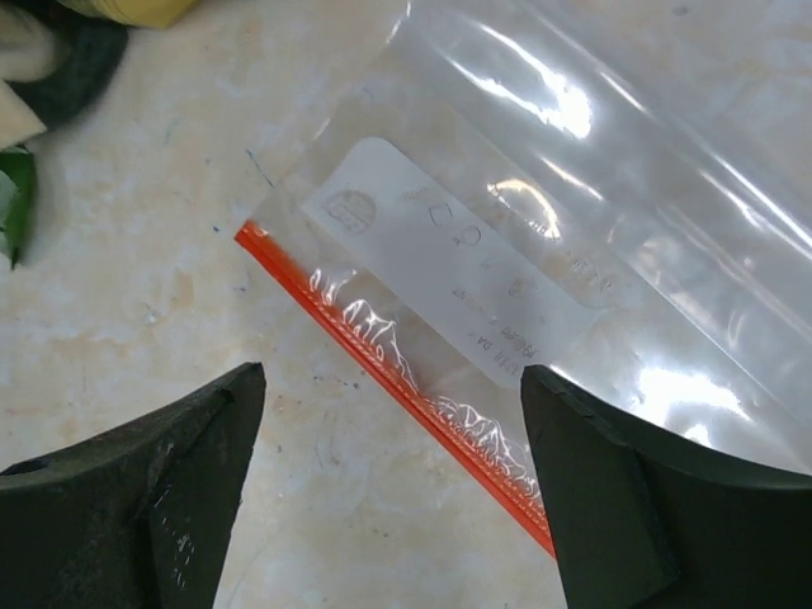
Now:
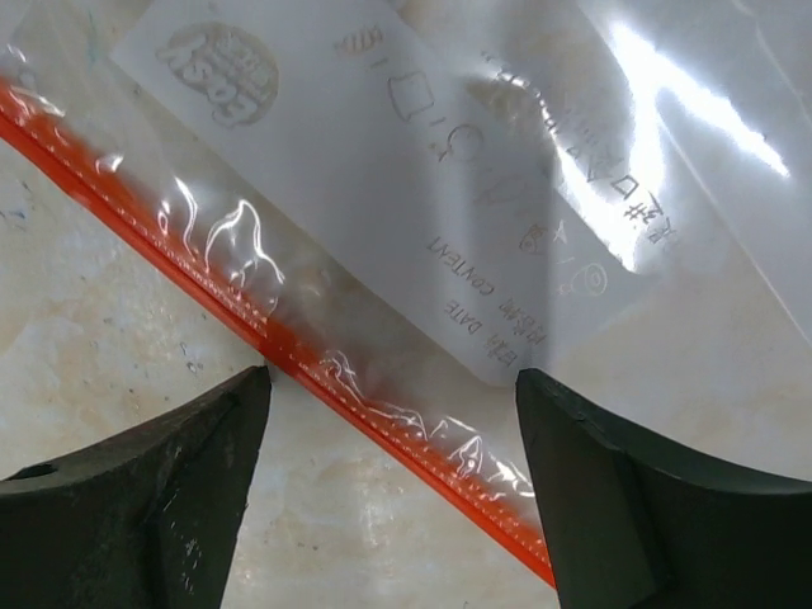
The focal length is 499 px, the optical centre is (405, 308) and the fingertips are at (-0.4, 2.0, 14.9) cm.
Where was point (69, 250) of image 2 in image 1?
[263, 307]
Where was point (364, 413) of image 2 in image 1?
[420, 405]
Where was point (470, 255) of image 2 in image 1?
[479, 298]
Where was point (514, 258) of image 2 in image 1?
[507, 299]
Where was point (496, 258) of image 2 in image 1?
[496, 300]
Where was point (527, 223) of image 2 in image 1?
[512, 278]
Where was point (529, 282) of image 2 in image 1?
[518, 315]
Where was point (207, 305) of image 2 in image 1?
[330, 331]
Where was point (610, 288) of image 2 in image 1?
[572, 318]
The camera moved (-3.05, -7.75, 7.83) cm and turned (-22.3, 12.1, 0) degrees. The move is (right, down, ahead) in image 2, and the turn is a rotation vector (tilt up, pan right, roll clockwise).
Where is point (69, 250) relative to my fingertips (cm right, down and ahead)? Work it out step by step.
In image 1: (263, 307)
Lens distortion: small
With the camera's turn undone = (263, 307) rotated by (22.3, -12.1, 0) degrees = (120, 91)
Disparity in y = 91 - 250 = -159 px
Pixels from centre = 91 - 308 = -217 px
Depth = (focal length * move down - pixels from centre * move ahead) / disparity = (499 * (-7.75) - (-217) * 7.83) / (-159) = (-3867.25 - (-1699.11)) / (-159) = -2168.14 / (-159) = 13.6 cm
Right of the camera = (x - centre x) * depth / focal length = (69 - 405) * 13.6 / 499 = -9.2 cm
Down from the camera = (y - centre y) * depth / focal length = (250 - 308) * 13.6 / 499 = -1.6 cm
Offset = (right, down, depth) - fingertips = (-9.2, -1.6, 13.6) - (-0.4, 2.0, 14.9) = (-8.8, -3.6, -1.3) cm
Between the fingers? no
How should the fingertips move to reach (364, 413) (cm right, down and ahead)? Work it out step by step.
In image 1: (420, 405)
Lens distortion: small
With the camera's turn undone = (420, 405) rotated by (22.3, -12.1, 0) degrees = (312, 208)
Disparity in y = 208 - 413 = -205 px
Pixels from centre = 208 - 308 = -100 px
Depth = (focal length * move down - pixels from centre * move ahead) / disparity = (499 * (-7.75) - (-100) * 7.83) / (-205) = (-3867.25 - (-783)) / (-205) = -3084.25 / (-205) = 15.0 cm
Right of the camera = (x - centre x) * depth / focal length = (364 - 405) * 15.0 / 499 = -1.2 cm
Down from the camera = (y - centre y) * depth / focal length = (413 - 308) * 15.0 / 499 = 3.2 cm
Offset = (right, down, depth) - fingertips = (-1.2, 3.2, 15.0) - (-0.4, 2.0, 14.9) = (-0.8, 1.2, 0.1) cm
Between the fingers? yes
